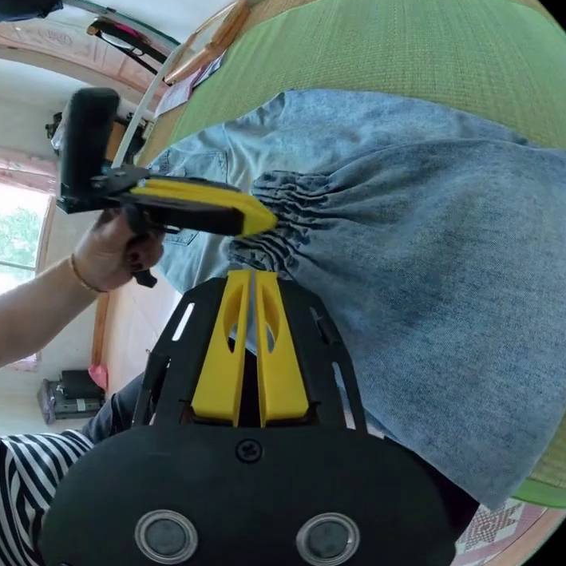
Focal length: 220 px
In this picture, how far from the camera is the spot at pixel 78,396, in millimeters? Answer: 2709
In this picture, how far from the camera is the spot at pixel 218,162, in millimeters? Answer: 411
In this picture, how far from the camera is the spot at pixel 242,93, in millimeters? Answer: 489
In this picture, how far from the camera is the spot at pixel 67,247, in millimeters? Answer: 2624
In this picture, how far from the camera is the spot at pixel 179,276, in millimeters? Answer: 422
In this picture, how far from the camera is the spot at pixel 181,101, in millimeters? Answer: 746
